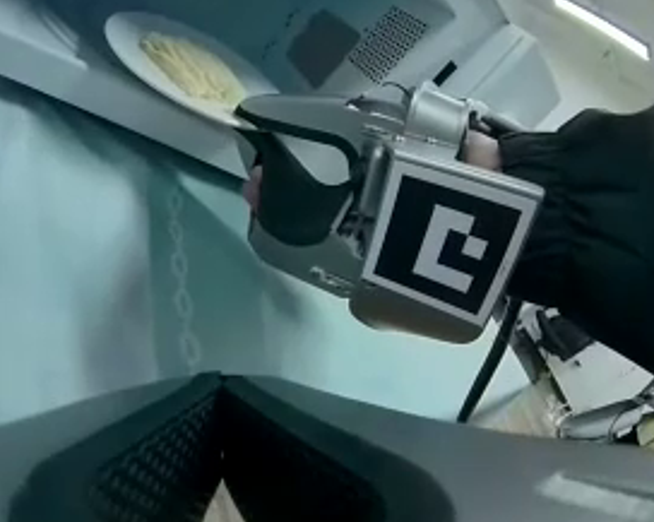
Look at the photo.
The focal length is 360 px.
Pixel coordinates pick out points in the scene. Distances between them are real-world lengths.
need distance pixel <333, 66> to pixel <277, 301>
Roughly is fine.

about 228 mm

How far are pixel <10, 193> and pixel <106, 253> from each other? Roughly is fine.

about 59 mm

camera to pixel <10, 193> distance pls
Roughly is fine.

about 131 mm

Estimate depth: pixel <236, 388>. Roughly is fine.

about 101 mm

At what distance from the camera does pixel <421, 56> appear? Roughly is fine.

about 258 mm

